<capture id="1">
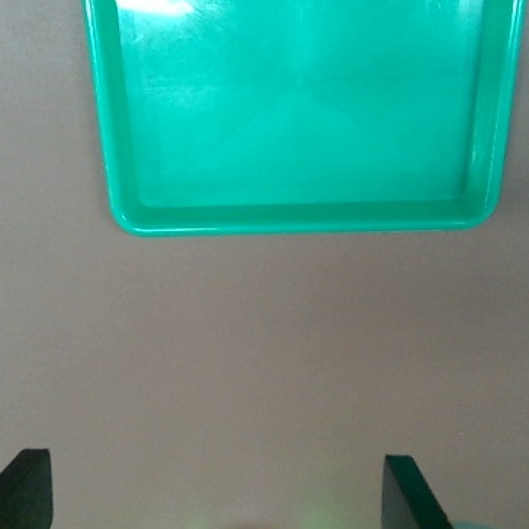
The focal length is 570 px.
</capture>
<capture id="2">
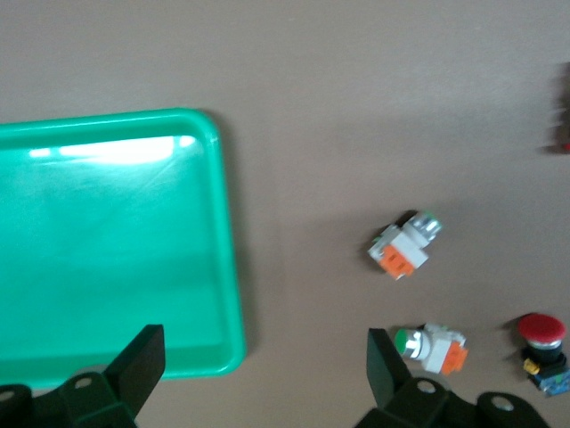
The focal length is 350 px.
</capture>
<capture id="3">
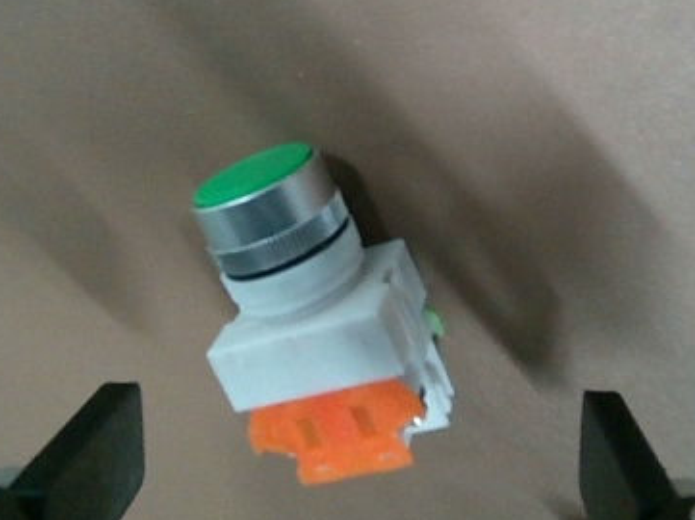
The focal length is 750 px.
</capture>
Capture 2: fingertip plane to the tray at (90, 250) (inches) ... 6.6
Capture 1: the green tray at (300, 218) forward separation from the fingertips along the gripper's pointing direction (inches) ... 13.7
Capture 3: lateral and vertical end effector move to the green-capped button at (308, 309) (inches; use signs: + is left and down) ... (0.3, -1.4)
